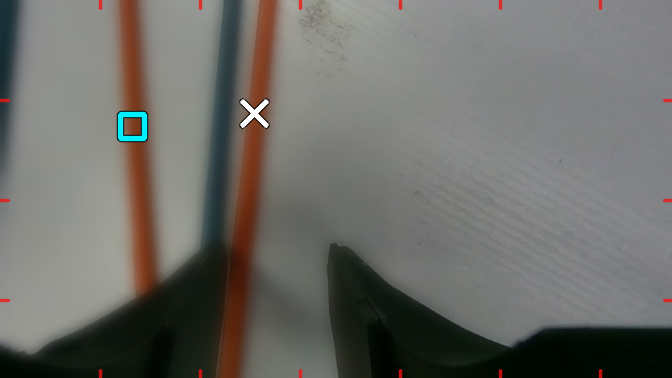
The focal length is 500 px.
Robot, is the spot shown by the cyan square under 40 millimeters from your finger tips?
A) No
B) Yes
A
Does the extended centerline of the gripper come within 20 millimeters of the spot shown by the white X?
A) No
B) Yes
A
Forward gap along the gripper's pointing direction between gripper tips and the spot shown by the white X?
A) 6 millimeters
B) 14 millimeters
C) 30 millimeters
C
